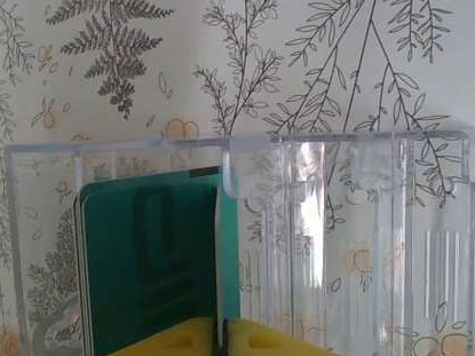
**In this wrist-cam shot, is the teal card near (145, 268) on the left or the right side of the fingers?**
Left.

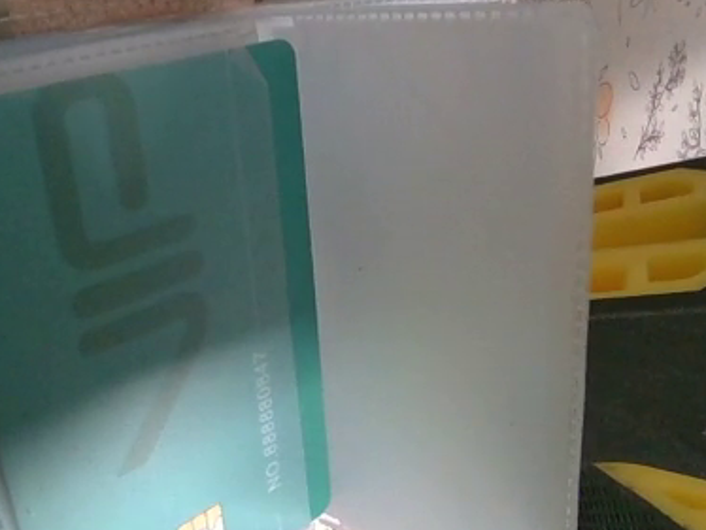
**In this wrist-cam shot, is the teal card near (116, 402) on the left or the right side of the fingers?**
Left.

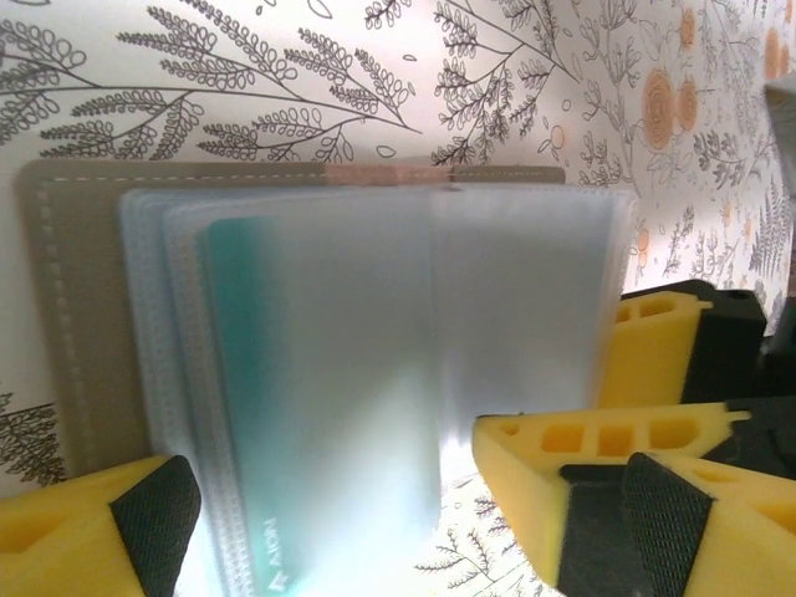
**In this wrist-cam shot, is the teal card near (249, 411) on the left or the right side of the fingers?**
Left.

